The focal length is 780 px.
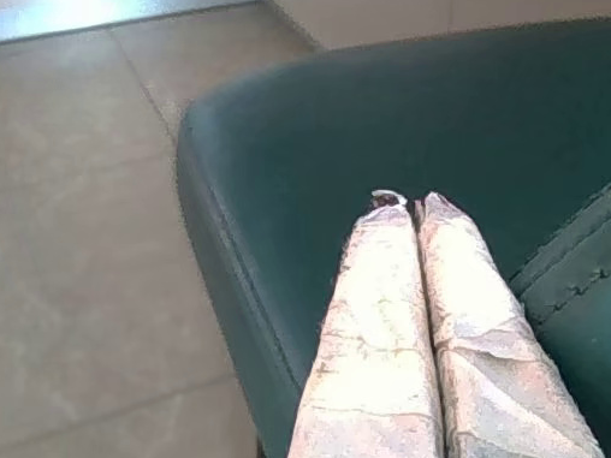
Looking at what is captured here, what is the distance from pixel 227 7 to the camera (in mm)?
2083

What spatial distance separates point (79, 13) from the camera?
6.399 ft

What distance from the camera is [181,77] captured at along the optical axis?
1777 mm

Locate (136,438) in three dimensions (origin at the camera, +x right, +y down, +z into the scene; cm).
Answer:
(-21.1, 26.3, 97.8)

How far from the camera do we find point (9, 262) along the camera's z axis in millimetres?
1275

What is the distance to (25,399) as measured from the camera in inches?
40.84

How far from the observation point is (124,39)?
6.379ft

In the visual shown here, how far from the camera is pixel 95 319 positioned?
1158 mm

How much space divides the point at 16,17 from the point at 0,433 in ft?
3.962

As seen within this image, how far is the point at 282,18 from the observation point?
79.59 inches

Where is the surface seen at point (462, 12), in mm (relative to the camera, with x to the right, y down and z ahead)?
(226, -309, 1117)

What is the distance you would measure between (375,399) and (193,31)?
6.477 feet

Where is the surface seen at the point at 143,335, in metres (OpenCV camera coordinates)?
(-0.230, 0.154, 1.125)

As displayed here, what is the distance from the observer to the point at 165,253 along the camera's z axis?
4.193 feet
